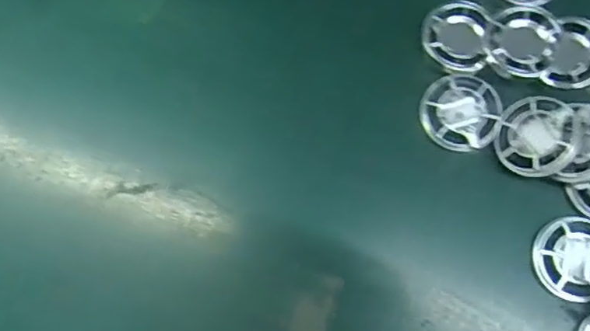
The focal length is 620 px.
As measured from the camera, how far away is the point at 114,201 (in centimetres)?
32.0

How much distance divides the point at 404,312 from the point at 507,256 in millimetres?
57

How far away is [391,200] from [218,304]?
4.19 inches

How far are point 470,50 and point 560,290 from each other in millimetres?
125

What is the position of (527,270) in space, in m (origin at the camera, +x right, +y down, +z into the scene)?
(0.111, 0.050, 0.295)

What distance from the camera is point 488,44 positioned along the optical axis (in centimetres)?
31.3

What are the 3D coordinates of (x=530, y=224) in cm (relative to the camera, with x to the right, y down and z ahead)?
(11.4, 2.9, 30.0)

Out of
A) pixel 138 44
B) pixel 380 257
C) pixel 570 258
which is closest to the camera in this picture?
pixel 570 258

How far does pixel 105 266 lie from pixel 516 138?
0.21 m

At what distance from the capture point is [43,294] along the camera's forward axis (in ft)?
1.03

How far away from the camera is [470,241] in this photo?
30.4 centimetres

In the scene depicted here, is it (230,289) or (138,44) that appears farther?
(138,44)

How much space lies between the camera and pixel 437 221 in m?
0.32

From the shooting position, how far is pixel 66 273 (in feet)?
1.03

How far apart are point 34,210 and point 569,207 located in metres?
0.27

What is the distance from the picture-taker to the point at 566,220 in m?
0.30

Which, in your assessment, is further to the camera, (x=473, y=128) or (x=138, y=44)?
(x=138, y=44)

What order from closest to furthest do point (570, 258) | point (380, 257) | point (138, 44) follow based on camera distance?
1. point (570, 258)
2. point (380, 257)
3. point (138, 44)

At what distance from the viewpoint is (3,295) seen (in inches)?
12.37

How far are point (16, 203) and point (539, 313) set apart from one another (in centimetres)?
26.8

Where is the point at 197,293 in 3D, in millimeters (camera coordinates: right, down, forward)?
(-49, 64, 311)

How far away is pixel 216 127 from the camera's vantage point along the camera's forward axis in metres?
0.37
